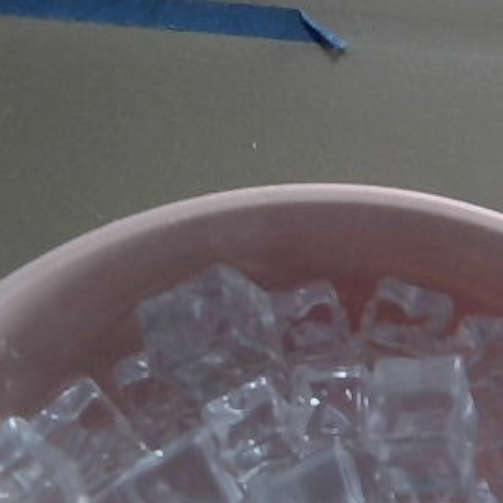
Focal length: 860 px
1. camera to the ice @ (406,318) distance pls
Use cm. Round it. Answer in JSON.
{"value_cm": 20}
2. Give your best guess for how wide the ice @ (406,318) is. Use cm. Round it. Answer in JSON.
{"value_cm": 2}
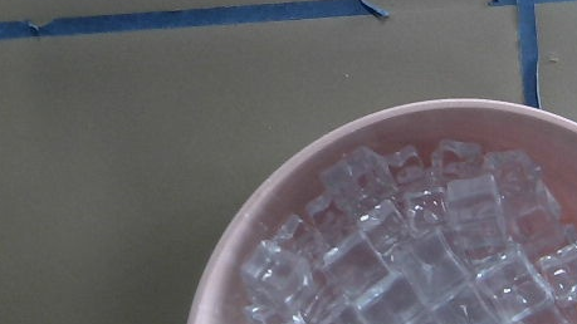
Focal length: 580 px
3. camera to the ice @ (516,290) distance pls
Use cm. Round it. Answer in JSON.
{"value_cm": 24}
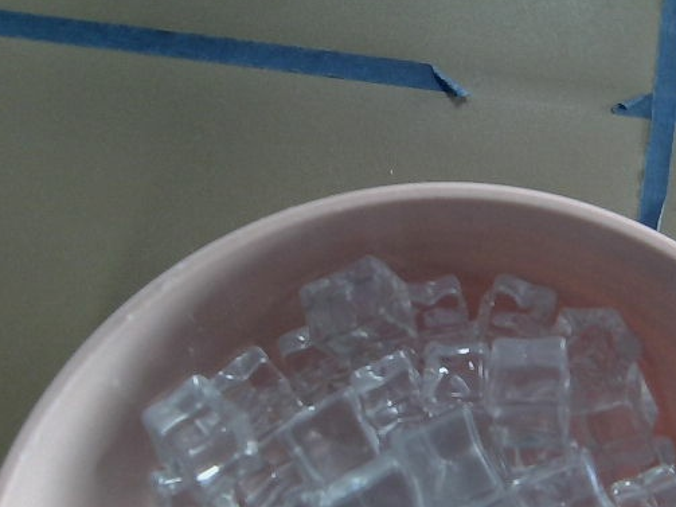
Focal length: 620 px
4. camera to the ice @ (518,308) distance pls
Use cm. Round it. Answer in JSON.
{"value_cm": 18}
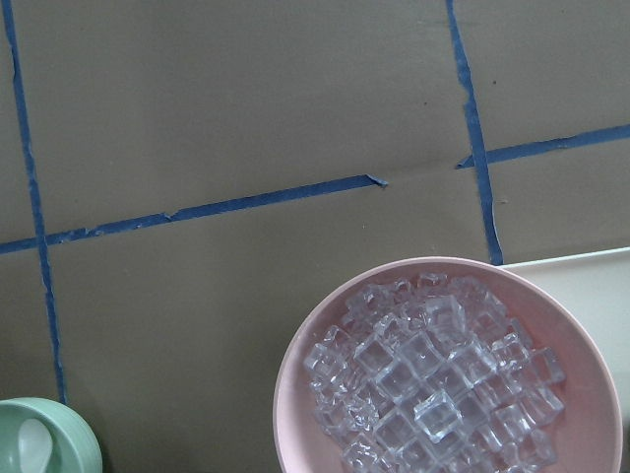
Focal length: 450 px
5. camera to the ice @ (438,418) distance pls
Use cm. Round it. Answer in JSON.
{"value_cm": 30}
